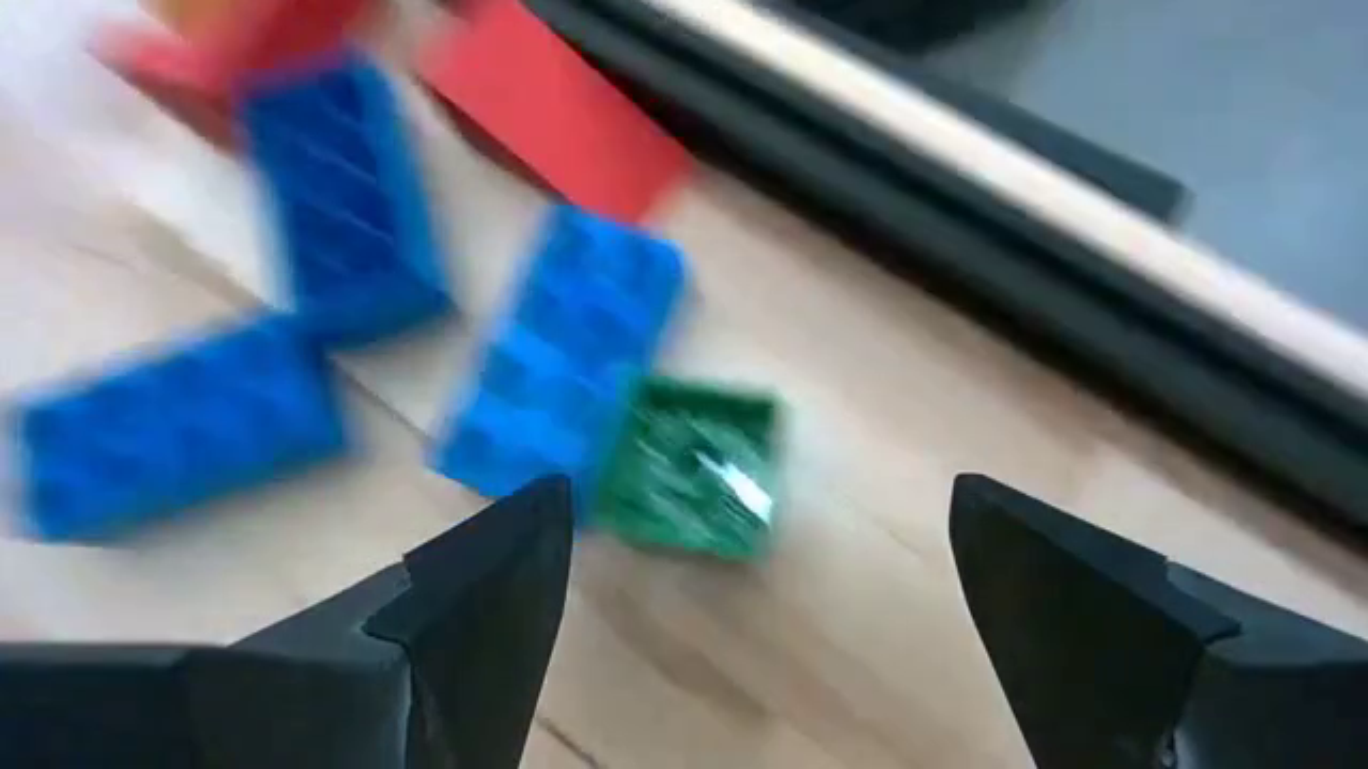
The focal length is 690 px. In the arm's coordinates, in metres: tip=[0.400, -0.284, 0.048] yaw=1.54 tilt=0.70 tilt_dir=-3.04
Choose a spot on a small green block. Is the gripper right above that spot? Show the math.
Small green block: at (689, 464)
Spot straight below the gripper: (763, 524)
Offset right in the image ~ -0.013 m
Offset up in the image ~ 0.012 m
Image right, in the arm's axes = (cos(yaw), sin(yaw)) = (cos(1.54), sin(1.54)) = (0.031, 1.000)
Image up, in the arm's axes = (-sin(yaw), cos(yaw)) = (-1.000, 0.031)
Move = offset right * image right + offset up * image up = -0.013 * (0.031, 1.000) + 0.012 * (-1.000, 0.031) = (-0.012, -0.013) m
New position = tip + move = (0.400, -0.284) + (-0.012, -0.013) = (0.388, -0.297) m
Distance to move = sqrt((-0.012)**2 + (-0.013)**2) = 0.018 m
Lined up (within 0.02 m)? 0.018 < 0.02, so yes
